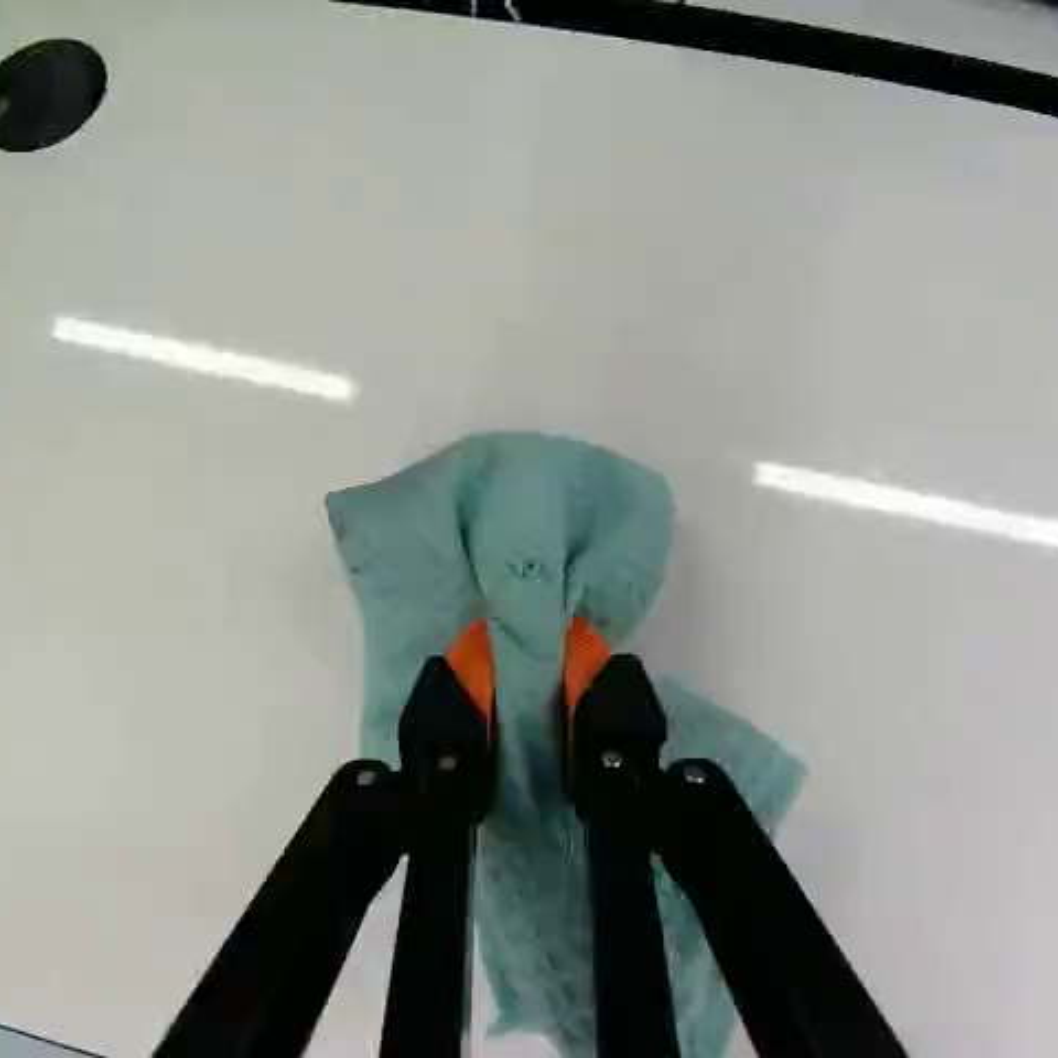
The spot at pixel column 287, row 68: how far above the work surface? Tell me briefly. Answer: Its height is 0.0 in.
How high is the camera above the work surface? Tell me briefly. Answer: The camera is at 10.5 in.
